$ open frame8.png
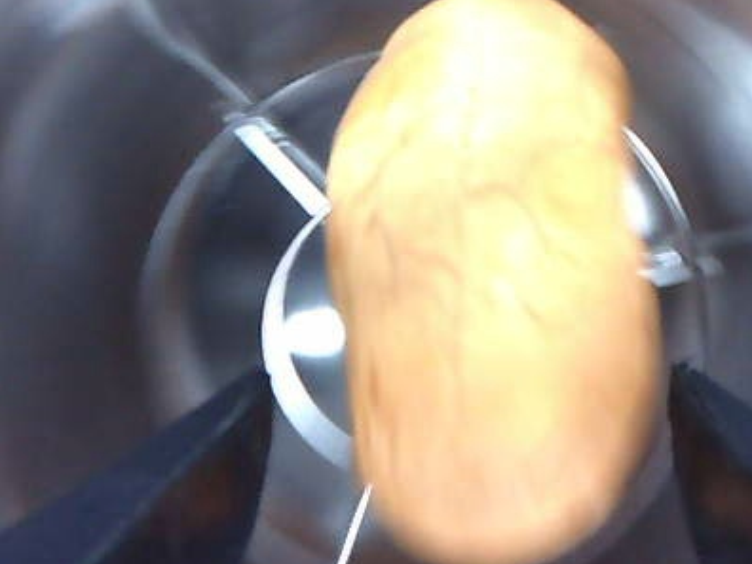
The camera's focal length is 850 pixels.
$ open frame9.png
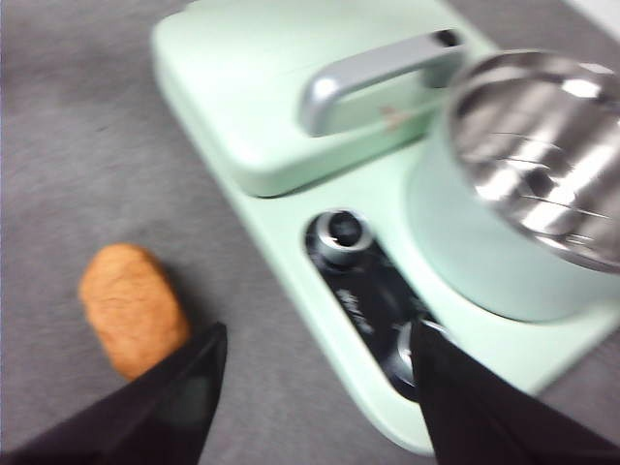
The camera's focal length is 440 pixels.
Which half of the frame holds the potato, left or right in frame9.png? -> left
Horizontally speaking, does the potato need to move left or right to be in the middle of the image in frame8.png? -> left
